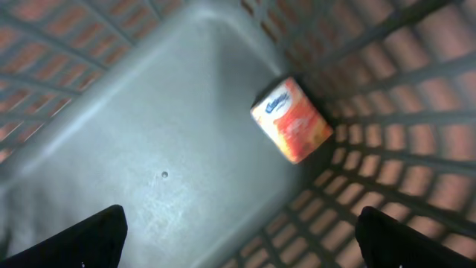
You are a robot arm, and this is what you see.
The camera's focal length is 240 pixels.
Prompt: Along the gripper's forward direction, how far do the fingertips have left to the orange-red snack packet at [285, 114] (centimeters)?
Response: 15.6 cm.

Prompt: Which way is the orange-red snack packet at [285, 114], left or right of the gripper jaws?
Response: Right.

